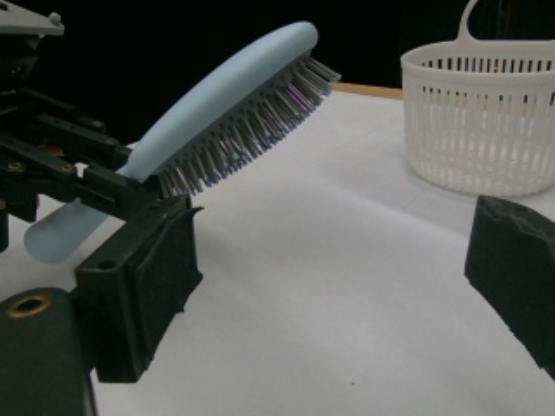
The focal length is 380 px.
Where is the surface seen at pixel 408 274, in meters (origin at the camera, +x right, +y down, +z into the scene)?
(0.080, 0.041, 0.225)

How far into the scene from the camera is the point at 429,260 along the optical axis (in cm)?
23.2

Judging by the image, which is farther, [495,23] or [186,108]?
[495,23]

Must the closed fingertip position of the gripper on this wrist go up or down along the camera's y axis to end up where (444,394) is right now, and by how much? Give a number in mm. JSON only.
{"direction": "down", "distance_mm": 75}

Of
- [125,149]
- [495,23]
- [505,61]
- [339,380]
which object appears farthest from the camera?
[495,23]

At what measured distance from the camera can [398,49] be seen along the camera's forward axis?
1.530 meters

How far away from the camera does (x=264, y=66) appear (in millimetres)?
164

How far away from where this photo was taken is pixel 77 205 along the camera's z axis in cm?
23.8

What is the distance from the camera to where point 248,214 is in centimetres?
32.2

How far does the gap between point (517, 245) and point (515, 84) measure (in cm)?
18.9

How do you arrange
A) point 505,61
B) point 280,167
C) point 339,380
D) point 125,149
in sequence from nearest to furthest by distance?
point 339,380 → point 125,149 → point 505,61 → point 280,167

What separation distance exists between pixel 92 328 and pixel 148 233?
2.0 centimetres

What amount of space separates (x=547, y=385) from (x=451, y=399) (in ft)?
0.134

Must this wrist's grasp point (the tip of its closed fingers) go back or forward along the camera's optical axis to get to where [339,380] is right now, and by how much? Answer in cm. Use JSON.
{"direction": "forward", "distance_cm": 6.5}

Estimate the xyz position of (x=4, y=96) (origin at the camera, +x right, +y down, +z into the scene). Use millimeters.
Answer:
(-159, -66, 230)

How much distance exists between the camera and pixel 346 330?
200 mm

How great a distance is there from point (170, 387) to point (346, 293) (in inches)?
4.18

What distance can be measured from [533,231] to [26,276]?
0.338 m

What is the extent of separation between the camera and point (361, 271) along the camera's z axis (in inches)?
9.29

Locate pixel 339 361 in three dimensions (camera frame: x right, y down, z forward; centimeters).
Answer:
(3.1, 7.6, 18.5)

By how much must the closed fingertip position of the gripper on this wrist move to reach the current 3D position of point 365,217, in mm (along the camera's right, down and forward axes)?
(51, 1, 174)

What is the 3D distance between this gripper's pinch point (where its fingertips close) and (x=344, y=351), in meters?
0.103

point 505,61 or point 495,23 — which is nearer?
point 505,61

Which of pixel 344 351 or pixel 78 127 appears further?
pixel 78 127

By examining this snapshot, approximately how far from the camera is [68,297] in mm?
67

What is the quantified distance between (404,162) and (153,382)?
0.275 metres

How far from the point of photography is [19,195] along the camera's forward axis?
19.8cm
